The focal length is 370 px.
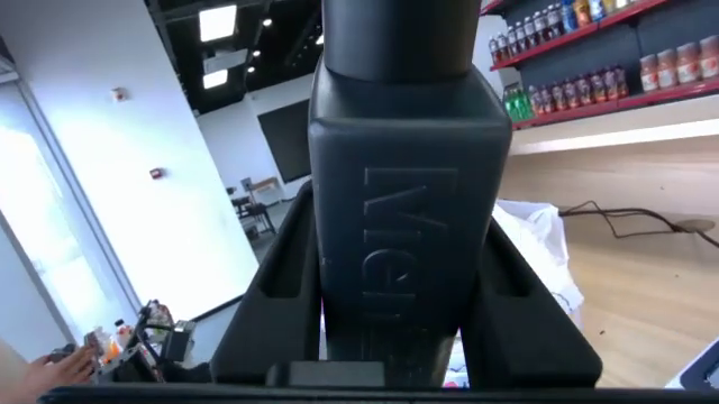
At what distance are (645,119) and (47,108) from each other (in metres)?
4.056

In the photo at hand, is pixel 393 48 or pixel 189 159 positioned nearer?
pixel 393 48

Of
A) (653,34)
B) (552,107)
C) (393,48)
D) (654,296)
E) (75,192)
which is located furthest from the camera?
(75,192)

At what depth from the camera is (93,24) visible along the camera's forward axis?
322.8cm

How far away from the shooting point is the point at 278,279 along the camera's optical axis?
0.281ft

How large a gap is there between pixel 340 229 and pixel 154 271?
3.935 metres

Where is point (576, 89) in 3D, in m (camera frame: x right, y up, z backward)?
(1.207, 0.635, -2.015)

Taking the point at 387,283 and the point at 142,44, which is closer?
the point at 387,283

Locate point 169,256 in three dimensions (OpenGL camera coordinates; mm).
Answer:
(-1793, -498, -3510)

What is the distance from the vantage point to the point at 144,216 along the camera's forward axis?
3419 millimetres

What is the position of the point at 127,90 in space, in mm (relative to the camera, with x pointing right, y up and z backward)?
(-2094, 1042, -3342)

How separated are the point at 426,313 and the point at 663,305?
0.483 m

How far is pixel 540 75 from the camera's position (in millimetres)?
2333

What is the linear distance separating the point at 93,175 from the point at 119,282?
3.216ft

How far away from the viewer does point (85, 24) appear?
3206 millimetres

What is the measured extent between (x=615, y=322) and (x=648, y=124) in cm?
27.7

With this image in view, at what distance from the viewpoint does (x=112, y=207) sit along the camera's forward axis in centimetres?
331.5

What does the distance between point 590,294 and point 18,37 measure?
427.9cm

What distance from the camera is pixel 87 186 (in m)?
3.236

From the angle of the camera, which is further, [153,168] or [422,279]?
[153,168]

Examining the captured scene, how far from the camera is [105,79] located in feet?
10.726

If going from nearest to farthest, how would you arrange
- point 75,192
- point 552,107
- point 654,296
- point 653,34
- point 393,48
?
point 393,48
point 654,296
point 653,34
point 552,107
point 75,192

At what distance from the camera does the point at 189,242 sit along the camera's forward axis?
3577mm
